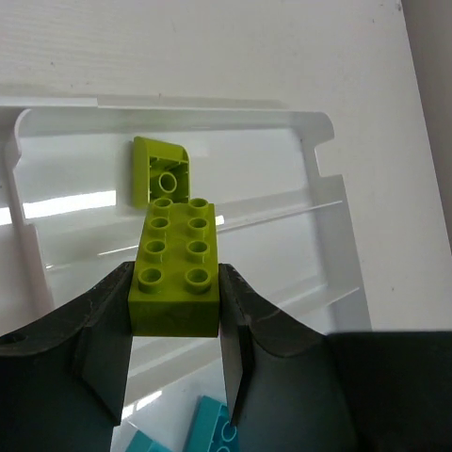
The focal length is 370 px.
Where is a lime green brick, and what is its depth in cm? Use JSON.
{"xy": [174, 292], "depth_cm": 12.6}
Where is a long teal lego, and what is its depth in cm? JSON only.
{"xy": [212, 433], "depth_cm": 23.3}
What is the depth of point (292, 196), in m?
0.335
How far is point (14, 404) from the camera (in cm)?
5.2
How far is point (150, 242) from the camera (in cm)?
14.5
